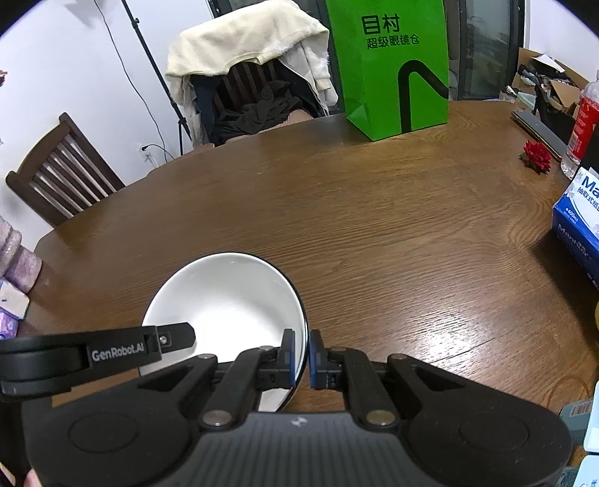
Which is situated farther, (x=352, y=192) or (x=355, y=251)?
(x=352, y=192)

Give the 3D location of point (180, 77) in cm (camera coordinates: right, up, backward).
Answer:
(-48.5, 78.0, -85.4)

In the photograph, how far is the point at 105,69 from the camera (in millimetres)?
893

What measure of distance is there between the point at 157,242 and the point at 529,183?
602 mm

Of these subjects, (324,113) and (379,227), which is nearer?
(379,227)

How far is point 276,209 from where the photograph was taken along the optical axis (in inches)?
14.93

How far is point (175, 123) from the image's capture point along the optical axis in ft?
4.52

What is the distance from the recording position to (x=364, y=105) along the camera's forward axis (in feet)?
1.25

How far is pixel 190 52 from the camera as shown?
0.79 meters

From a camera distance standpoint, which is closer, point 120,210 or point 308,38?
point 120,210

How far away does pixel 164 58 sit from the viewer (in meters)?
1.05

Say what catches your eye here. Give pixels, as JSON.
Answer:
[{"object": "red flower", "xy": [537, 156]}]

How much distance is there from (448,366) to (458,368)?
1.0 cm

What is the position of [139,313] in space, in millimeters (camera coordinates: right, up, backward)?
(-221, -59, -336)

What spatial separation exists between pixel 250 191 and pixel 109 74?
1410 mm

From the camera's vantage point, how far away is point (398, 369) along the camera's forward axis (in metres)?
0.08

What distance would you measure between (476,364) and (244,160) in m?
0.46

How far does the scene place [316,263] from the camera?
0.32m
